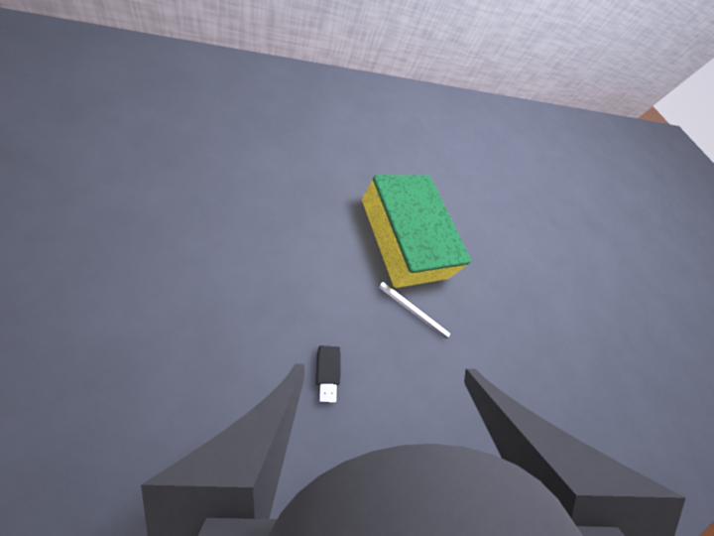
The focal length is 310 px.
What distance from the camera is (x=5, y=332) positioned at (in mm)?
191

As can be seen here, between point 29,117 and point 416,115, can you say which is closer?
point 29,117

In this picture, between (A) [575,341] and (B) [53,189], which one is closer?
(B) [53,189]

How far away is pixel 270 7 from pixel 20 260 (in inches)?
17.73

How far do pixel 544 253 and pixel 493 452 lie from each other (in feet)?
0.858

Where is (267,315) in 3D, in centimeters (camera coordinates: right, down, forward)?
(-7.2, 3.8, 24.9)

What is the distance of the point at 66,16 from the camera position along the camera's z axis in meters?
0.394

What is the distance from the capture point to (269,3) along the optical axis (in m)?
0.440

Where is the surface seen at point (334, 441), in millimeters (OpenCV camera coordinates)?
(-16, 125, 223)

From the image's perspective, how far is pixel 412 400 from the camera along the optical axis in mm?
256

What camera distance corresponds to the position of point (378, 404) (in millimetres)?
245

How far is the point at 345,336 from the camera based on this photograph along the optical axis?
0.860 feet

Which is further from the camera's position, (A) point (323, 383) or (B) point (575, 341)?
(B) point (575, 341)

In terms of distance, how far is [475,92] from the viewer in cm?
55.0

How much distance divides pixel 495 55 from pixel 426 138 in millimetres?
352

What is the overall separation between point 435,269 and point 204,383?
0.207 m

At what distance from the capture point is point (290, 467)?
0.680 feet
